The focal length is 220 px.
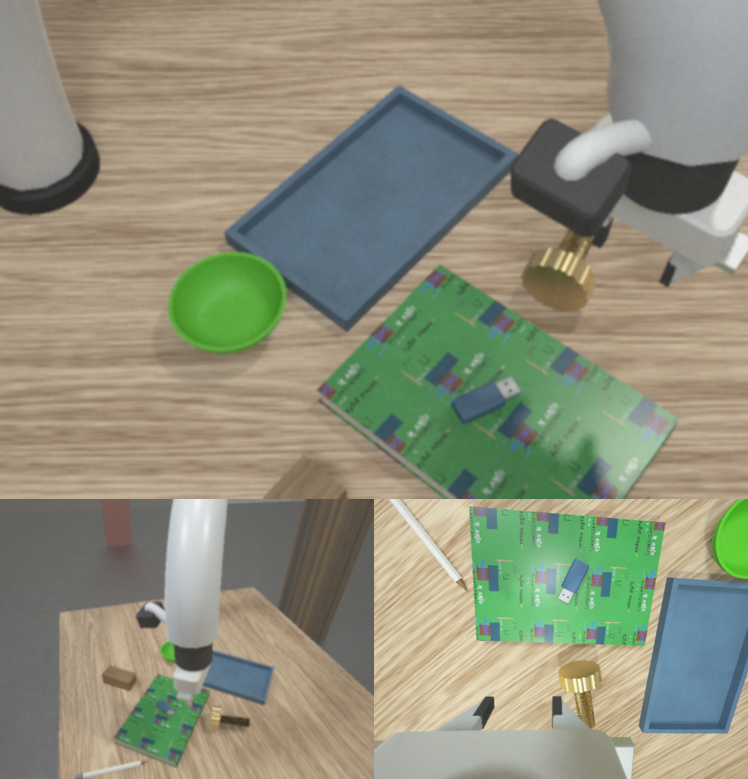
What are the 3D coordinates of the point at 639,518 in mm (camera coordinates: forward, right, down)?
(226, 82, -127)

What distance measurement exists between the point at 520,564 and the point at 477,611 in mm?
65

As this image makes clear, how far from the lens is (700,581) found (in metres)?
0.23

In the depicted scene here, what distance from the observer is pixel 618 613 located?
237 mm

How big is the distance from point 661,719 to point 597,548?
239mm

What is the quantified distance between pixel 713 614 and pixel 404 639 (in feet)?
1.18

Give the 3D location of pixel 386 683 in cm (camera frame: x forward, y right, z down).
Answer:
(25.8, -20.7, 5.3)

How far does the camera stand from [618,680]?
27.9 centimetres

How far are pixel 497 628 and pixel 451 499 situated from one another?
13.2 cm

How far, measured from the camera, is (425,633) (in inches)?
9.63

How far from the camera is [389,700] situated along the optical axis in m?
0.27

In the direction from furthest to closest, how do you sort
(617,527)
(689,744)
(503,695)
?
(689,744), (503,695), (617,527)

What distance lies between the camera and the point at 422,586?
23.1 cm

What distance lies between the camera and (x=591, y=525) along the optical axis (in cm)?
21.0

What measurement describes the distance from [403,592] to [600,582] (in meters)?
0.21

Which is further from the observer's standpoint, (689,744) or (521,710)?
(689,744)

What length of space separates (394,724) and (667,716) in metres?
0.35

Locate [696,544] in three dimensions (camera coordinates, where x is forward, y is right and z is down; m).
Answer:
(0.238, 0.150, -0.104)

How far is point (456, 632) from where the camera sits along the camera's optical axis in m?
0.25

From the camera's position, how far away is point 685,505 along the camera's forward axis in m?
0.23

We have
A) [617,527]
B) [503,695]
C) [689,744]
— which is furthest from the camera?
[689,744]

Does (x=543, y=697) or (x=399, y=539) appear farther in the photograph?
(x=543, y=697)

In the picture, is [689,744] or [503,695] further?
[689,744]
